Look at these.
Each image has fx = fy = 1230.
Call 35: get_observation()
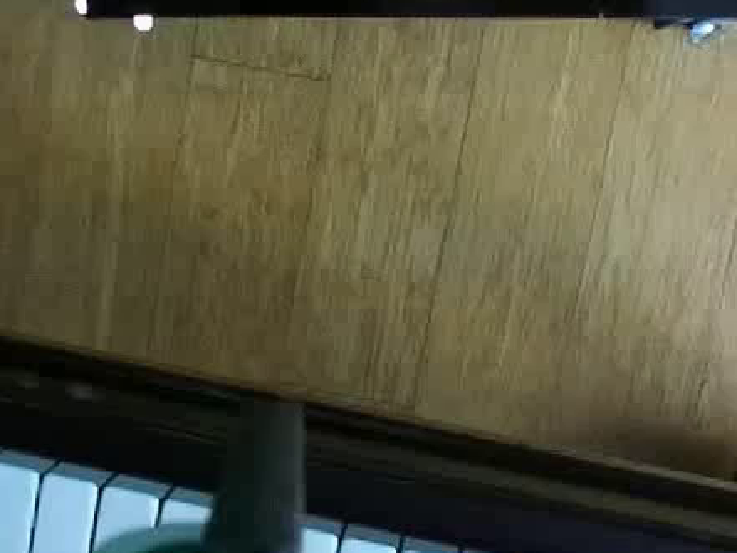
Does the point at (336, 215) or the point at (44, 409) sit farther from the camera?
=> The point at (336, 215) sits farther back.
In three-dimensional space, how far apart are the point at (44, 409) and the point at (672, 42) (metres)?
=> Close to 0.88 metres.
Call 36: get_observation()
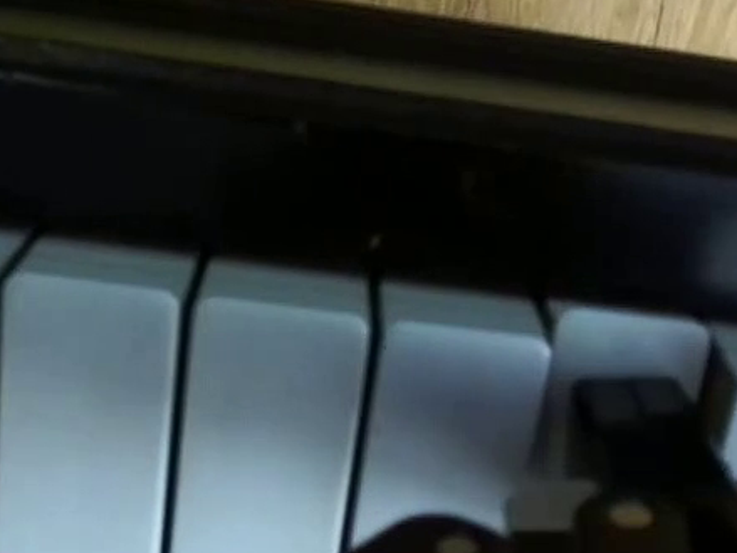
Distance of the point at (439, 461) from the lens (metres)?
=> It's about 0.17 metres away.
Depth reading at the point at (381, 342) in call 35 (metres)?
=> 1.28 metres.
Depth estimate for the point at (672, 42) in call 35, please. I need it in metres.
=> 1.20 metres or so.
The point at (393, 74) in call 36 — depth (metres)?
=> I'd say 0.19 metres.
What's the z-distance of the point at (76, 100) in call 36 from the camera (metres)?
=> Depth: 0.17 metres.
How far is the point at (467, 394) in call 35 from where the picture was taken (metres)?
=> It's 1.28 metres away.
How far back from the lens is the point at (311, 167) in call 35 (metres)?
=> 1.26 metres or so.
